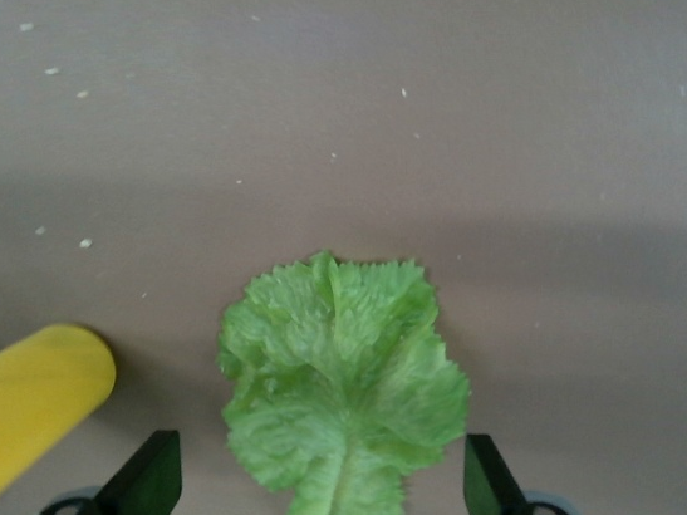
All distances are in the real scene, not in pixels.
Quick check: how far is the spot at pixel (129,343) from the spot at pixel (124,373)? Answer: 0.017 metres
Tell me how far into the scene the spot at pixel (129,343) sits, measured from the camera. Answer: 0.245 metres
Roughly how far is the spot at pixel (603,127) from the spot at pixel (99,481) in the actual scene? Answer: 0.308 metres
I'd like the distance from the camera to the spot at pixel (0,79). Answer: 0.222 metres
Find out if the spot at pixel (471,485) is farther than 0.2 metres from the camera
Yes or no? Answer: no
